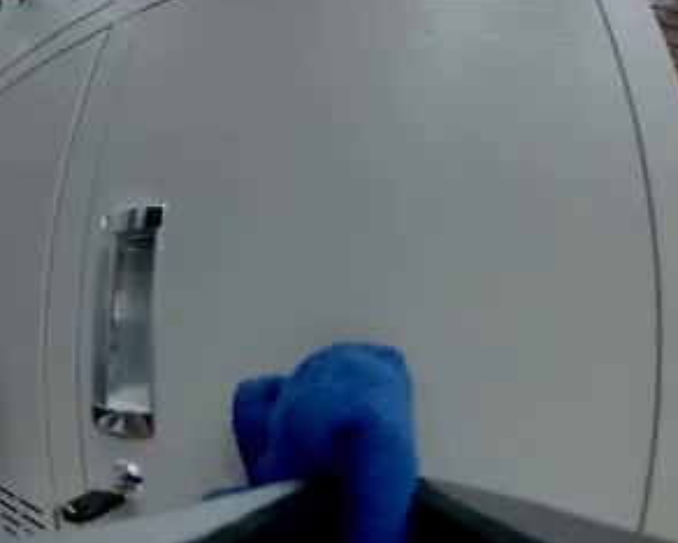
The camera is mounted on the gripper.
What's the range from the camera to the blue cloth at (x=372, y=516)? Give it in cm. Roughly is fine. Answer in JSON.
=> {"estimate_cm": 8}
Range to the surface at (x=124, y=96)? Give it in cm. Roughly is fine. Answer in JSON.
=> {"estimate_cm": 18}
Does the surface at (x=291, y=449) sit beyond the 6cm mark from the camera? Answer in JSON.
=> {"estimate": true}
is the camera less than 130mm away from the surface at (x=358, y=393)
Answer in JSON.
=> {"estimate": true}
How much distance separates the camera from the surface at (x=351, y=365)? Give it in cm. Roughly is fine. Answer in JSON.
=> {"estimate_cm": 10}
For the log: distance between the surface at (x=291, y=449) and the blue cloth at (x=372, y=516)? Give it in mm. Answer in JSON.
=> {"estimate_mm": 31}
